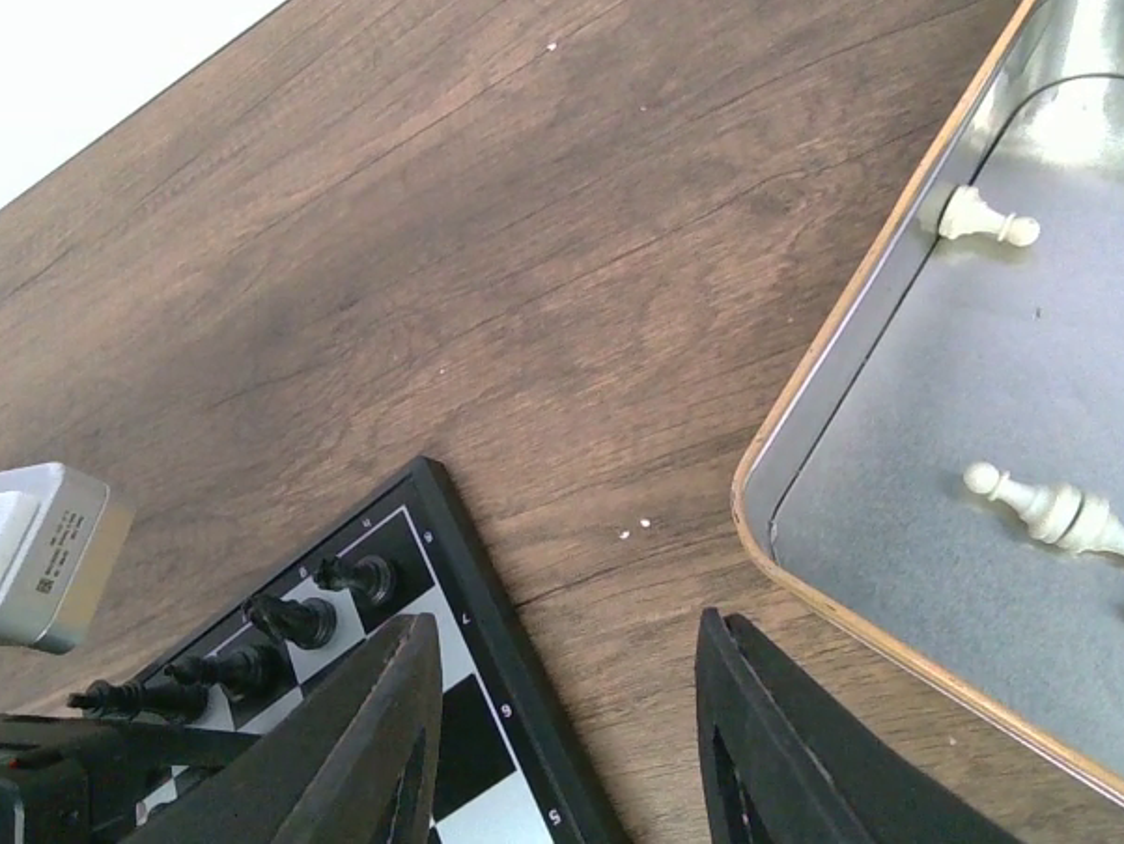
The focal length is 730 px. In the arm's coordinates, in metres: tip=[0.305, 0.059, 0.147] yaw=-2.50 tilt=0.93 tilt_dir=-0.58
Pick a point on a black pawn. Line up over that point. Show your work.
Black pawn: at (307, 620)
Going straight down, the gripper lands at: (765, 689)
Gap right in the picture: about -0.146 m
Gap up in the picture: about 0.022 m
Picture right, in the arm's axes = (cos(yaw), sin(yaw)) = (cos(-2.50), sin(-2.50)) = (-0.801, -0.598)
Picture up, in the arm's axes = (-sin(yaw), cos(yaw)) = (0.598, -0.801)
Move = gap right * picture right + gap up * picture up = -0.146 * (-0.801, -0.598) + 0.022 * (0.598, -0.801) = (0.130, 0.070) m
Target = tip + move = (0.305, 0.059) + (0.130, 0.070) = (0.435, 0.129) m
Length of the move = sqrt(0.130^2 + 0.070^2) = 0.148 m
Lined up before moving (within 0.02 m)? 0.148 >= 0.02, so no
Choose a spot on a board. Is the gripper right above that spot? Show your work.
Board: at (514, 783)
Going straight down, the gripper lands at: (765, 689)
Gap right in the picture: about -0.072 m
Gap up in the picture: about -0.026 m
Picture right, in the arm's axes = (cos(yaw), sin(yaw)) = (cos(-2.50), sin(-2.50)) = (-0.801, -0.598)
Picture up, in the arm's axes = (-sin(yaw), cos(yaw)) = (0.598, -0.801)
Move = gap right * picture right + gap up * picture up = -0.072 * (-0.801, -0.598) + (-0.026) * (0.598, -0.801) = (0.042, 0.064) m
Target = tip + move = (0.305, 0.059) + (0.042, 0.064) = (0.347, 0.123) m
Length of the move = sqrt(0.042^2 + 0.064^2) = 0.077 m
Lined up (within 0.02 m)? 0.077 >= 0.02, so no
